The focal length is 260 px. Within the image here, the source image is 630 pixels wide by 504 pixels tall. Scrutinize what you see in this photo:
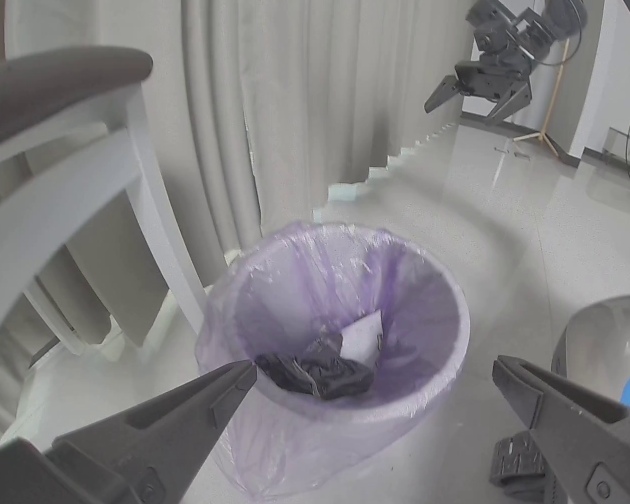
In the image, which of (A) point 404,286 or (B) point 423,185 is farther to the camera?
(B) point 423,185

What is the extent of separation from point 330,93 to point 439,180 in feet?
2.03

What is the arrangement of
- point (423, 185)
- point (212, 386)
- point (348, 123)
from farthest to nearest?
point (423, 185)
point (348, 123)
point (212, 386)

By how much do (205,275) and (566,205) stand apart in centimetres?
139.9

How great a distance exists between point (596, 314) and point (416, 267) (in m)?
0.24

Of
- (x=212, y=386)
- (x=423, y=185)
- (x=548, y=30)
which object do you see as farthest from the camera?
(x=423, y=185)

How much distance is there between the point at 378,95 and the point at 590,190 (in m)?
1.35

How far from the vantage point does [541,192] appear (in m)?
0.90

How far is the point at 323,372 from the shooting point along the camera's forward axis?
251 mm

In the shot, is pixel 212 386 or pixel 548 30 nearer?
pixel 212 386

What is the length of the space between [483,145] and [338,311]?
173.1 centimetres

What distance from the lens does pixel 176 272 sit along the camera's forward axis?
256 mm

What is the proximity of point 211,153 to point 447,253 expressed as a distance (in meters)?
0.62

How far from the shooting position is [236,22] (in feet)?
1.07

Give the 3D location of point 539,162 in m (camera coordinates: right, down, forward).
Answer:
(1.437, -0.577, 1.215)

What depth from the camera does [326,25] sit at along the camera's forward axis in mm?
501

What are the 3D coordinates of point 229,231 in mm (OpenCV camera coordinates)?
(-189, -44, 570)

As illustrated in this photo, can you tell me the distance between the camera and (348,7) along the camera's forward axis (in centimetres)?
54.0

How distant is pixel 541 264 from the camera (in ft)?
1.87

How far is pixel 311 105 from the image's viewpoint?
24.14 inches

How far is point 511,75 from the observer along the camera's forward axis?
0.713 ft

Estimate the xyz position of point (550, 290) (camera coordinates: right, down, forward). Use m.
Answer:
(0.605, 0.114, 0.497)

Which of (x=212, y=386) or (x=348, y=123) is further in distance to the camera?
(x=348, y=123)
